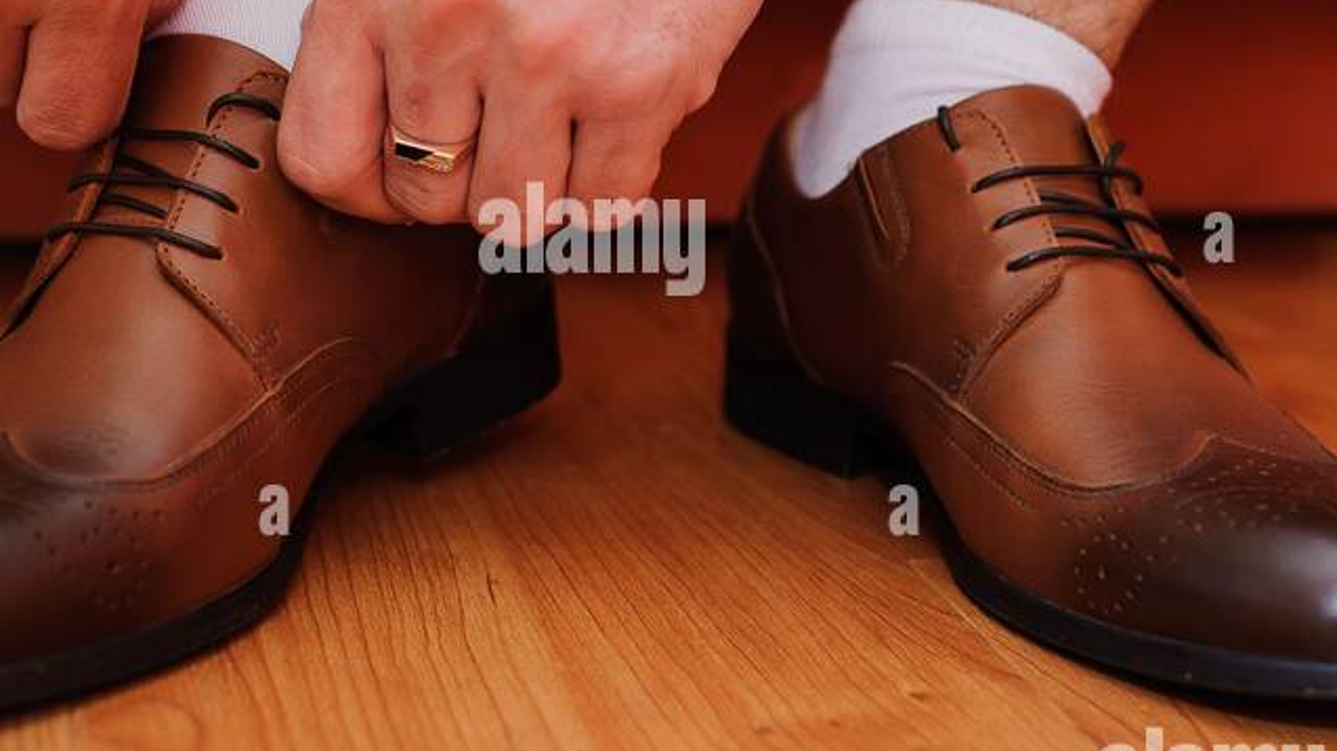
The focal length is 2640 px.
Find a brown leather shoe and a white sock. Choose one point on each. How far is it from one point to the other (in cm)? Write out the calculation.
Brown leather shoe: pixel (139, 422), depth ≈ 63.5 cm
White sock: pixel (926, 74), depth ≈ 75.0 cm
Offset in the image plane ≈ 22.5 cm
Depth offset = 75.0 − 63.5 = 11.5 cm
Total distance = √(offset in the image plane² + depth offset²) = √(22.5² + 11.5²) = 25.3 cm
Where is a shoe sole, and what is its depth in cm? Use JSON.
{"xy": [238, 609], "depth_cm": 65.5}
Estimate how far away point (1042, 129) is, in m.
0.710
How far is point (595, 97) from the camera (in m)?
0.640
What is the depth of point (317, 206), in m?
0.689
